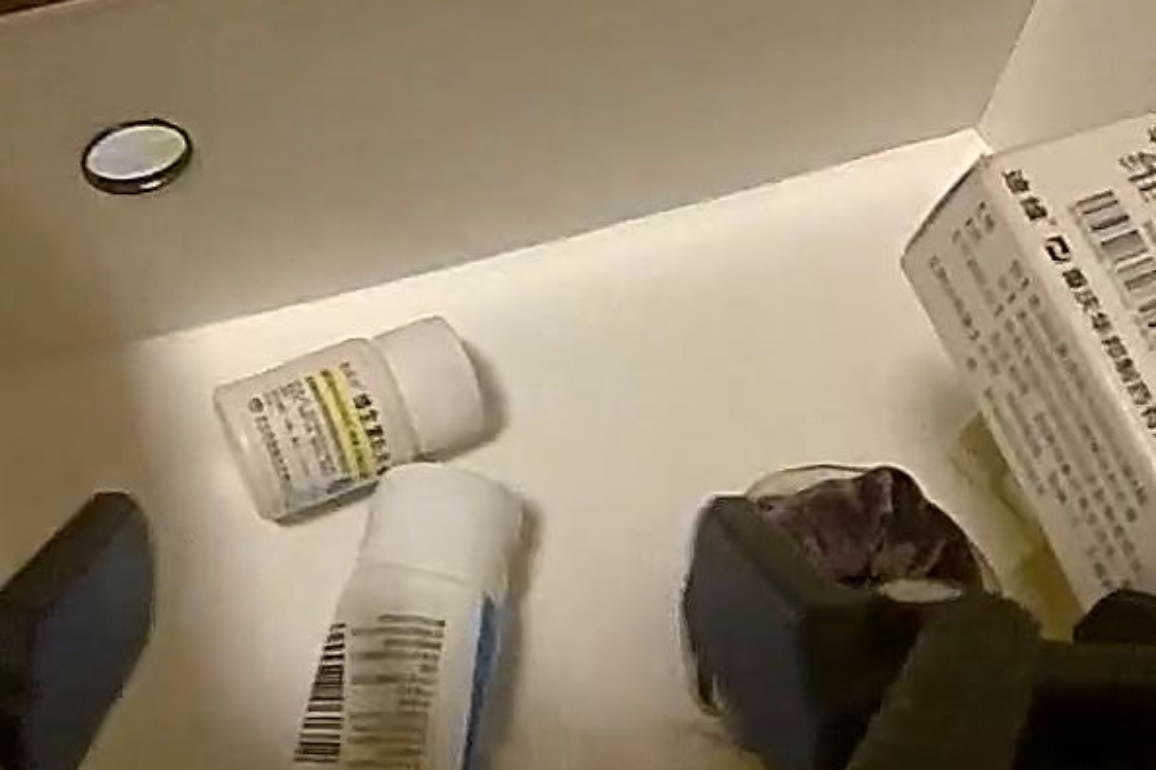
The object referred to as the small pill bottle is roughly 1.9 in long.
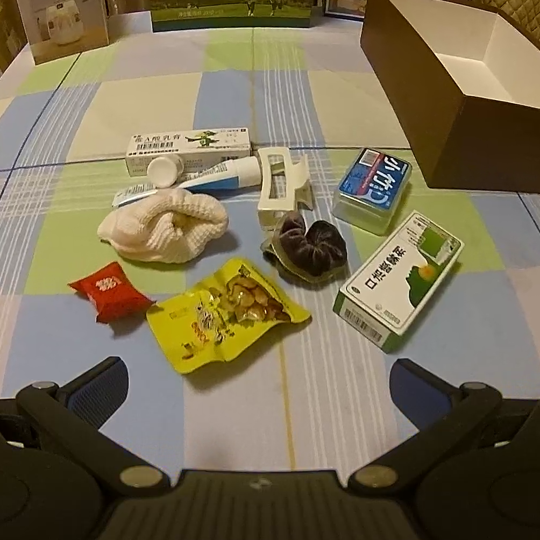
The object referred to as the yellow snack bag seen at (211, 322) is roughly 3.9 in long.
